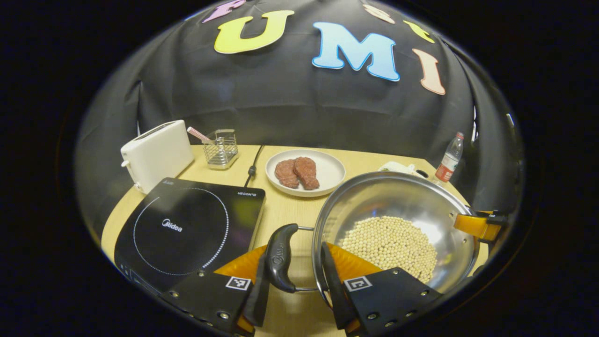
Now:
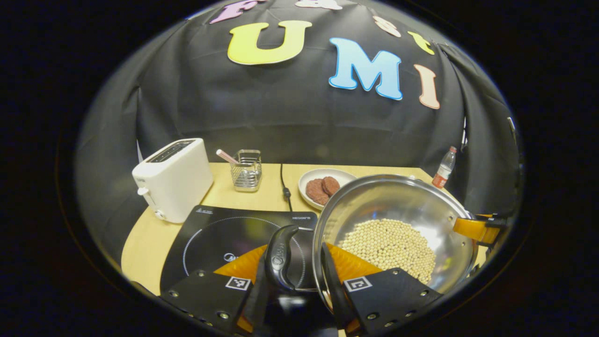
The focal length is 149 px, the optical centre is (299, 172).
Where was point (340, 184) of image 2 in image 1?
[318, 167]
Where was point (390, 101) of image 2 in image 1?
[386, 82]
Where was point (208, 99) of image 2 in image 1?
[197, 86]
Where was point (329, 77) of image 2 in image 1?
[312, 58]
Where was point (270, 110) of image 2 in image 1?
[253, 92]
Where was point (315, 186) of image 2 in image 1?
[286, 166]
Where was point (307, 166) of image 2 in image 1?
[288, 148]
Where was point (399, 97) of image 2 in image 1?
[396, 78]
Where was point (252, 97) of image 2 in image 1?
[235, 81]
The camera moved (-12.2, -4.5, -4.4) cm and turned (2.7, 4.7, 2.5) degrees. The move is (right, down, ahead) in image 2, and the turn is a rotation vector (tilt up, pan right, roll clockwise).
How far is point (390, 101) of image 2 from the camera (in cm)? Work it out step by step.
Match in image 1: (386, 82)
Lens distortion: too large to triangulate
Depth ≈ 52.1 cm
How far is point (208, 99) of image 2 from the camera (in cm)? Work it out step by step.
Match in image 1: (197, 86)
Lens distortion: too large to triangulate
Depth ≈ 45.8 cm
